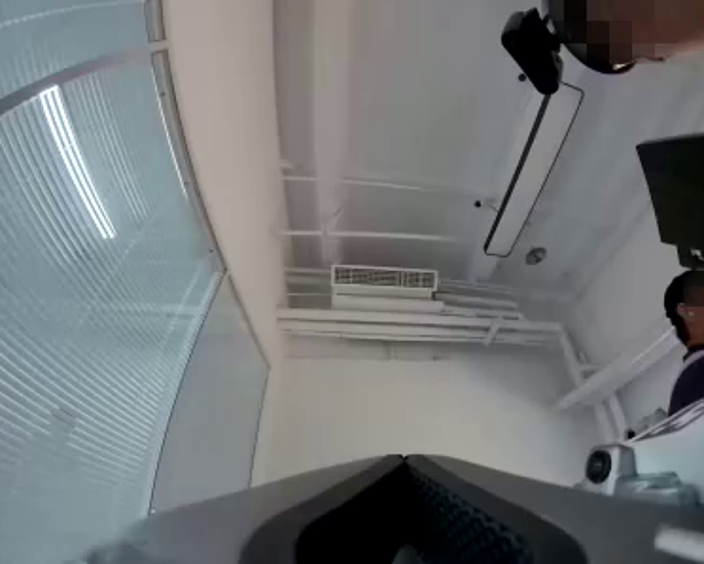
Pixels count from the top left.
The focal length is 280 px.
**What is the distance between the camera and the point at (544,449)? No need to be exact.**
The point at (544,449) sits 204 cm from the camera.

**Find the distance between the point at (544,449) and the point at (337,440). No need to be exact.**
Taking depth into account, the point at (544,449) and the point at (337,440) are 192 cm apart.

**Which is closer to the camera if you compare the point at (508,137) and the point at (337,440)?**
Looking at the point at (508,137) and the point at (337,440), what sits nearer the lens is the point at (508,137).

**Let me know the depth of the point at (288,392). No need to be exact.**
The camera depth at the point at (288,392) is 227 cm.

